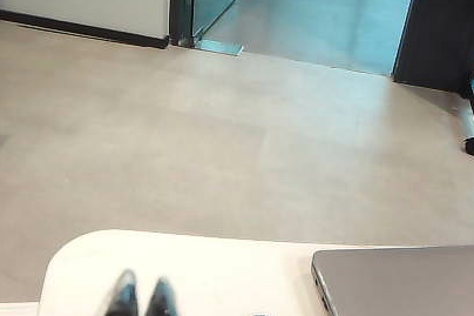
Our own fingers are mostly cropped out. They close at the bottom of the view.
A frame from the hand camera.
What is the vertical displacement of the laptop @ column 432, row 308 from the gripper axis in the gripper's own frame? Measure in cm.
down by 23.6 centimetres
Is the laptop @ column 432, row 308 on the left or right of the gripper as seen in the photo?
right
